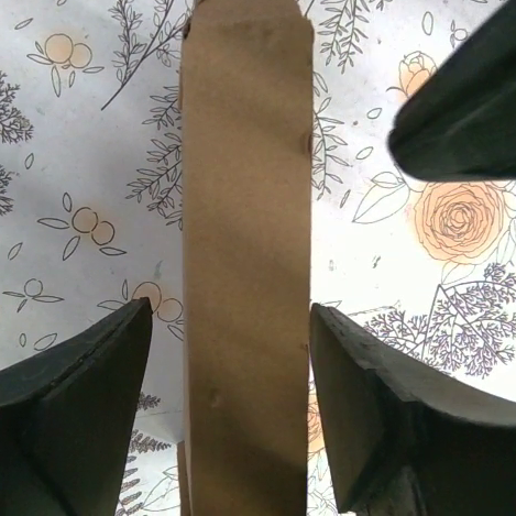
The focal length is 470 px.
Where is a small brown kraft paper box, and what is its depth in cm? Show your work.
Location: (245, 70)
Opposite edges: (184, 251), (309, 251)
Apparent span = 309 - 184 = 125 px
Actual span ≈ 2.4 cm
Depth = focal length × actual span / apparent span = 470 × 2.4 / 125 = 9.0 cm
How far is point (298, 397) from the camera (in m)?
0.093
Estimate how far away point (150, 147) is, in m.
0.173
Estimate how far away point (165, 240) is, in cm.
17.8
